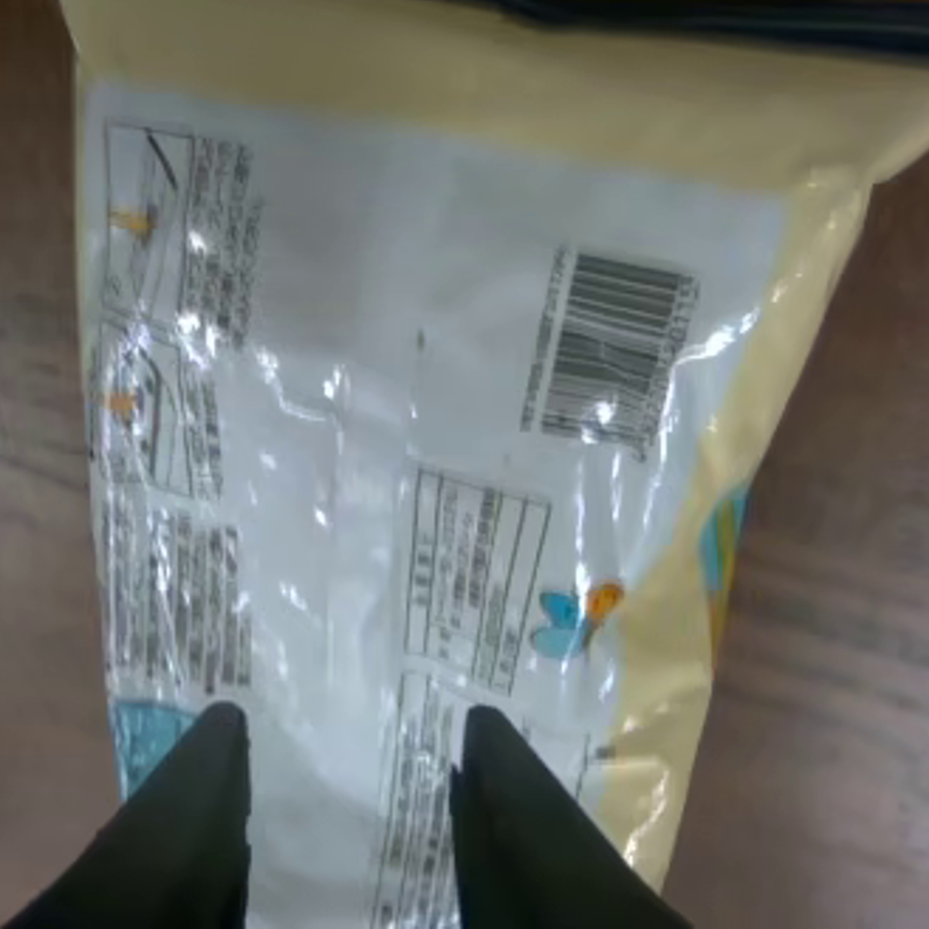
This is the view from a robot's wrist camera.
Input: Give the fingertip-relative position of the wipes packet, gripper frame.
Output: 1.7 cm to the right, 4.4 cm up and 5.3 cm forward
